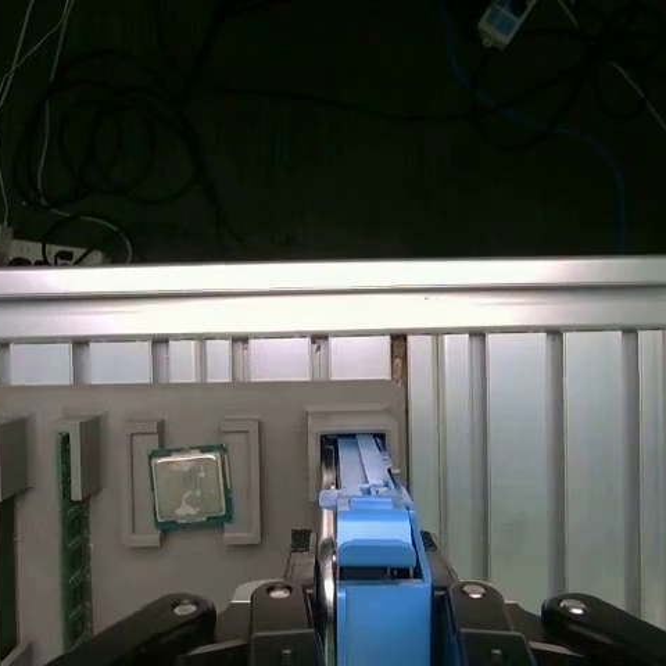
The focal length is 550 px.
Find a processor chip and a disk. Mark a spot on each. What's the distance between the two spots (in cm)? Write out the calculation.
Processor chip: at (190, 487), depth ~ 25.6 cm
Disk: at (376, 539), depth ~ 12.4 cm
Gap in the image plane ~ 8.1 cm
Depth gap = 25.6 - 12.4 = 13.2 cm
Straight-line distance = sqrt(gap in the image plane**2 + depth gap**2) = sqrt(8.1**2 + 13.2**2) = 15.5 cm
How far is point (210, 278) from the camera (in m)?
0.28
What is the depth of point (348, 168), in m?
1.11
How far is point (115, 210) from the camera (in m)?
1.10
